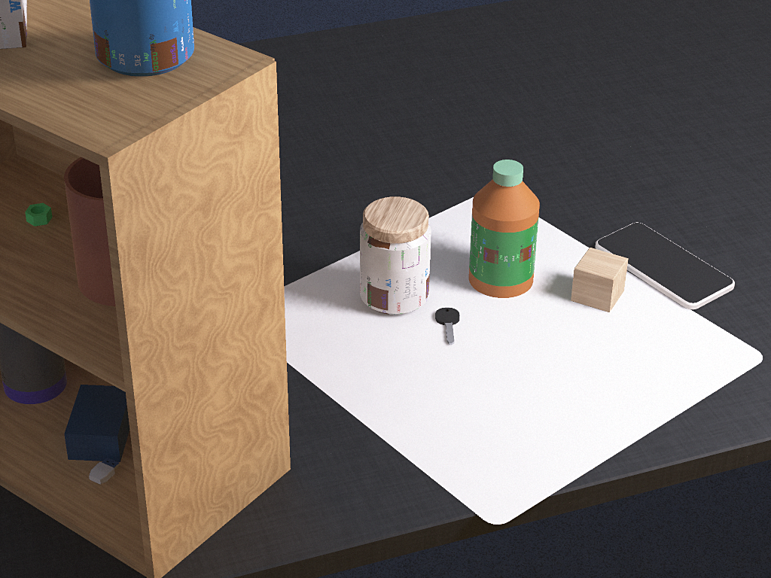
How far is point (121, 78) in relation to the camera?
3.748 feet

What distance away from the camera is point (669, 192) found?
1786 mm

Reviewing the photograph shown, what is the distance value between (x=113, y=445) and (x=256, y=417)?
0.485ft

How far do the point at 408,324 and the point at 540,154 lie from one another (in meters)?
0.37

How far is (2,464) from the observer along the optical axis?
4.582ft

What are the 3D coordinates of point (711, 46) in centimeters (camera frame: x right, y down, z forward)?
(43.1, -32.2, 207.5)

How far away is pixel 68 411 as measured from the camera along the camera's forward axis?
4.777ft

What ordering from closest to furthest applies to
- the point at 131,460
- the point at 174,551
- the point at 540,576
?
1. the point at 174,551
2. the point at 131,460
3. the point at 540,576

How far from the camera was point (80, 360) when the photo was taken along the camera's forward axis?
120.1 cm

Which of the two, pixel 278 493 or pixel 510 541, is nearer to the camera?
pixel 278 493

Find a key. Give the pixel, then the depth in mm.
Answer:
(448, 320), 1581 mm

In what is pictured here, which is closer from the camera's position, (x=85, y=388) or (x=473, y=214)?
(x=85, y=388)

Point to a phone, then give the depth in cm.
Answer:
(666,266), 165.5 cm

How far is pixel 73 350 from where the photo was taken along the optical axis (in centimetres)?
120.8

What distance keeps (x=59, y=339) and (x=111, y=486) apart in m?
0.21

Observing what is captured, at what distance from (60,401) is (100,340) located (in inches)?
10.64

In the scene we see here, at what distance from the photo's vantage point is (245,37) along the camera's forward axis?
3632 millimetres

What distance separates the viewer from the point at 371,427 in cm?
145.5

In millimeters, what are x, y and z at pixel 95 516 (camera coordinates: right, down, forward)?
(-249, 196, 1345)
